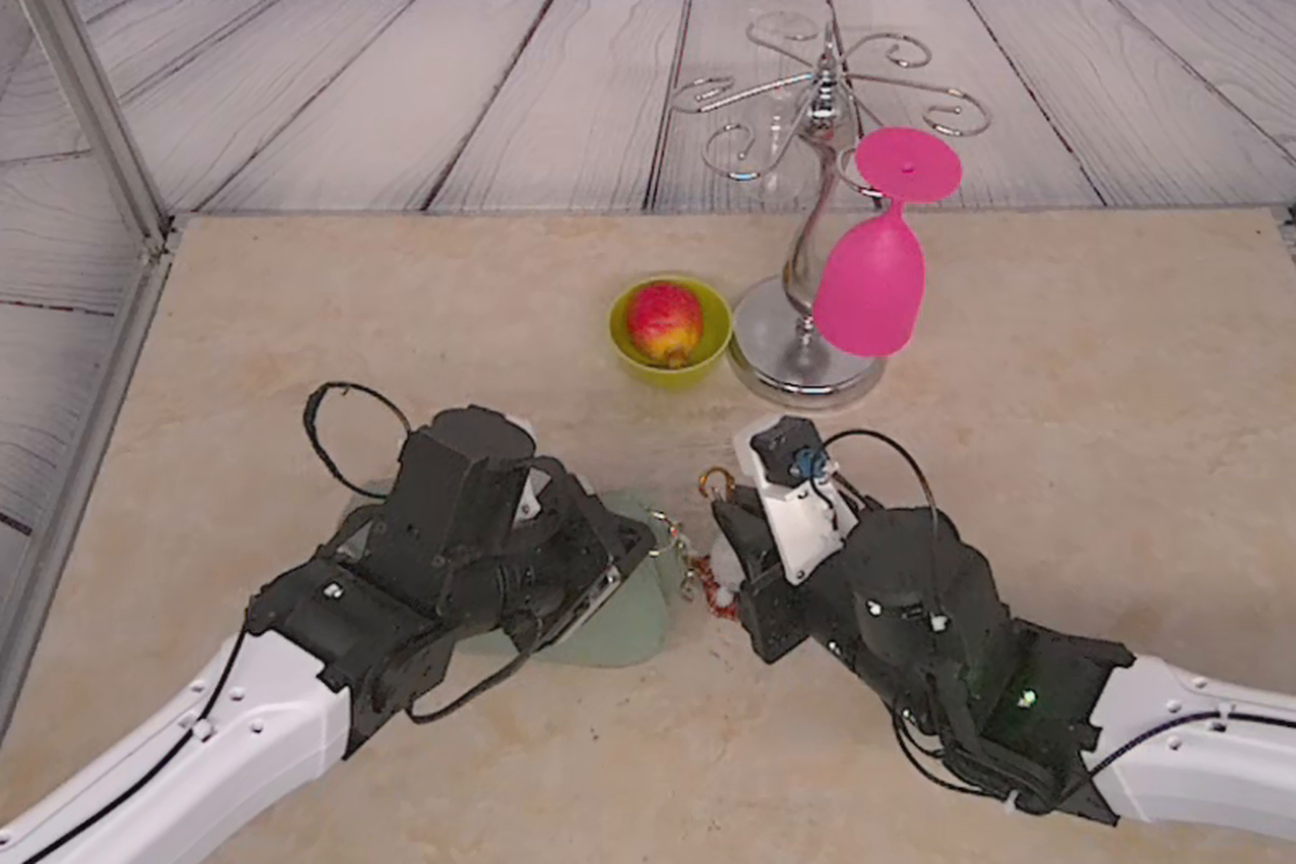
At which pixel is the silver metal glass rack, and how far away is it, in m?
(822, 79), 0.906 m
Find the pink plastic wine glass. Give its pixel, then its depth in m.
(872, 276), 0.911 m
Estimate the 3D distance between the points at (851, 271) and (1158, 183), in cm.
49.7
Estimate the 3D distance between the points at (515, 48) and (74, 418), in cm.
52.9
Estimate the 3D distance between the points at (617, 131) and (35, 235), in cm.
52.6
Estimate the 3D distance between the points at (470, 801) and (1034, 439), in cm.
55.2
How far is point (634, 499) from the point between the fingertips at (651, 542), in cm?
2.9
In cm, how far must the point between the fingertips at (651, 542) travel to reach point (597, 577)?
10.7
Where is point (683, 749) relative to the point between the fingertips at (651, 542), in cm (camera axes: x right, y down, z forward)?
2.2, 16.6, 8.5
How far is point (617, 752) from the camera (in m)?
0.894
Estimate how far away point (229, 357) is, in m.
1.138
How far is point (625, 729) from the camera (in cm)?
89.9
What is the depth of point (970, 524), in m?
1.015
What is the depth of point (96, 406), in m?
1.150
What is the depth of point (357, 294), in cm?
119.0
